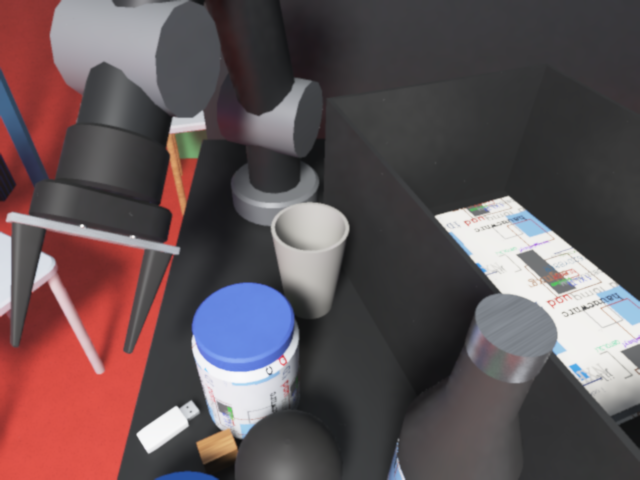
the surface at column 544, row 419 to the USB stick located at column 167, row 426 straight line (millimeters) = 275
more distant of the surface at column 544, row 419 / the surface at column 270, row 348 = surface at column 270, row 348
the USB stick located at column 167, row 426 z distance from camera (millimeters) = 379
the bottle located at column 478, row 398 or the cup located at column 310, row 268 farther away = cup
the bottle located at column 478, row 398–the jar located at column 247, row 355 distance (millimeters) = 163
